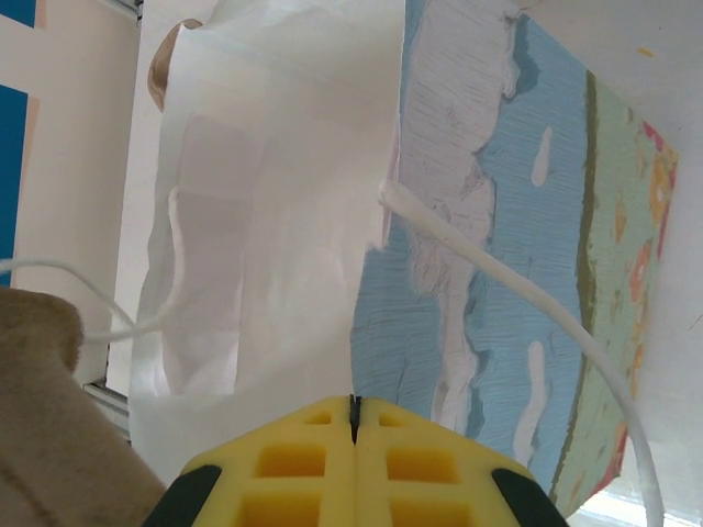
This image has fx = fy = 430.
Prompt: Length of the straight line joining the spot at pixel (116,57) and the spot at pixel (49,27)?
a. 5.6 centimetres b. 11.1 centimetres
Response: b. 11.1 centimetres

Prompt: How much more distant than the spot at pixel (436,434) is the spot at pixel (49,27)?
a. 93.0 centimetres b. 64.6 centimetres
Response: b. 64.6 centimetres

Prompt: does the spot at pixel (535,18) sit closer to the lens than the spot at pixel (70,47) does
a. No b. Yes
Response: b. Yes

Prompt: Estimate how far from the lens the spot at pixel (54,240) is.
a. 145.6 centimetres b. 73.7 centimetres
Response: b. 73.7 centimetres

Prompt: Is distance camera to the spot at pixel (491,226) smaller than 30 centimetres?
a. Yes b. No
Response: a. Yes

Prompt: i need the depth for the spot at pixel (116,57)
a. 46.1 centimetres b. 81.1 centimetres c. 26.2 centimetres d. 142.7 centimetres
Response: b. 81.1 centimetres

